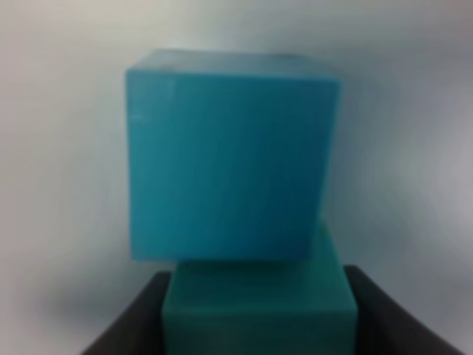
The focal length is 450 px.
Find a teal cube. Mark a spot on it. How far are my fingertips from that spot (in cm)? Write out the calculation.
Where the fingertips would meet: pixel (247, 290), depth ≈ 12.0 cm
Teal cube: pixel (259, 309), depth ≈ 10.6 cm
Forward = object depth - fingertip depth = 10.6 - 12.0 = -1.4 cm
Right of the fingertips ≈ 0.2 cm
Down from the fingertips ≈ 0.1 cm
Total distance = sqrt(forward^2 + right^2 + down^2) = sqrt((-1.4)^2 + 0.2^2 + 0.1^2) = 1.4 cm
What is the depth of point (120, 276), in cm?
14.3
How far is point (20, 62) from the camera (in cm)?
11.5
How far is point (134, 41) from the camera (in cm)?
11.6
